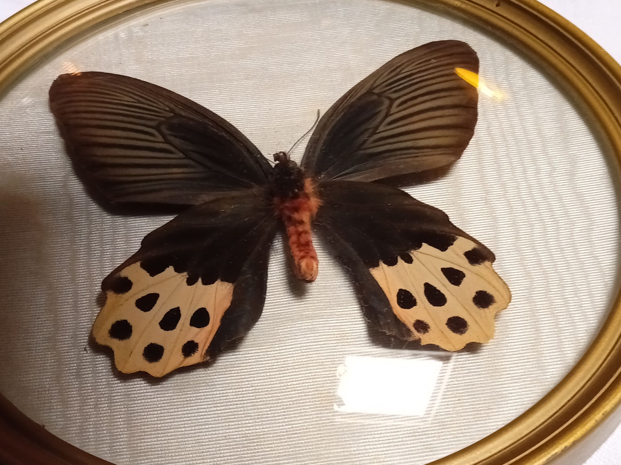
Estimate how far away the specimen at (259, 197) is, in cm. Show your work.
Edges: (48, 103), (479, 65)
Physical span ≈ 9.7 cm
Span in pixels = √((479 - 48)² + (103 - 65)²) = 433 px
Focal length ≈ 860 px
Depth = focal length × physical span / span in pixels = 860 × 9.7 / 433 = 19.3 cm
